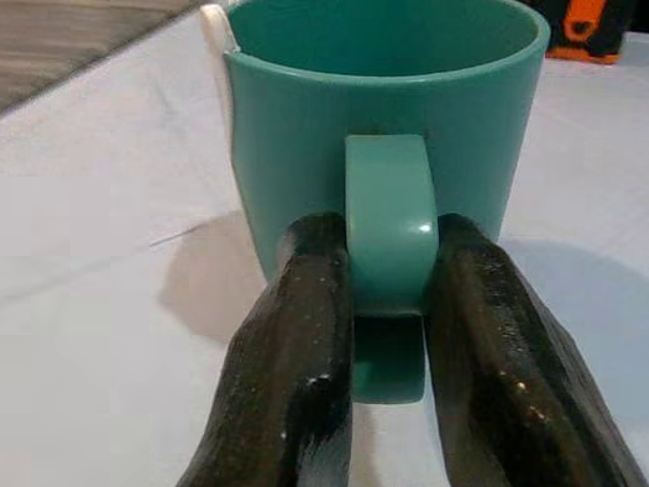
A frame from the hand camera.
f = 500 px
Using depth, how far is the handle at x=387, y=230 from point x=373, y=130 (inches)? Leave out the unit.
Answer: 1.0
What's the as-the-crow-flies distance from point x=479, y=252 to point x=563, y=352 (inches)? Leave out the unit.
Answer: 0.7
Which is at less depth: point x=50, y=171 or the handle at x=387, y=230?
Answer: handle at x=387, y=230
